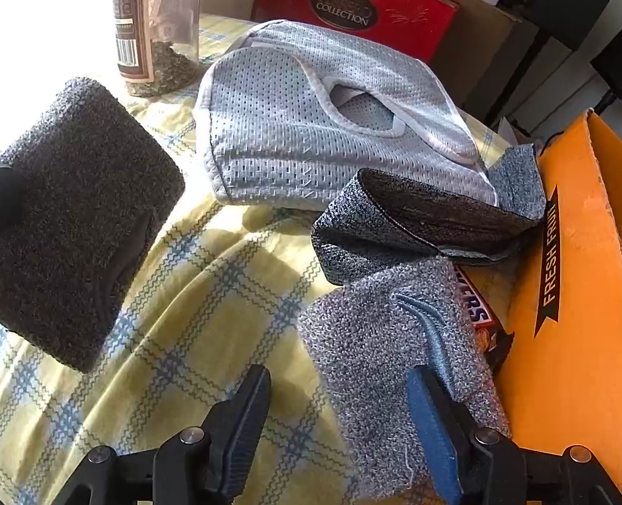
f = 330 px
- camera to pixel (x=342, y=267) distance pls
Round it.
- It's 0.13 m away.
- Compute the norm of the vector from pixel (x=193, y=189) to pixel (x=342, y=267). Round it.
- Close to 0.09 m.
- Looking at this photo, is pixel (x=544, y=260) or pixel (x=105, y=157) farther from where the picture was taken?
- The farther one is pixel (x=544, y=260).
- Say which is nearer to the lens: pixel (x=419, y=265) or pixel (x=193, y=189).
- Pixel (x=419, y=265), it seems.
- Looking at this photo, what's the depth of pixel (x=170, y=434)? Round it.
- Its depth is about 0.10 m.
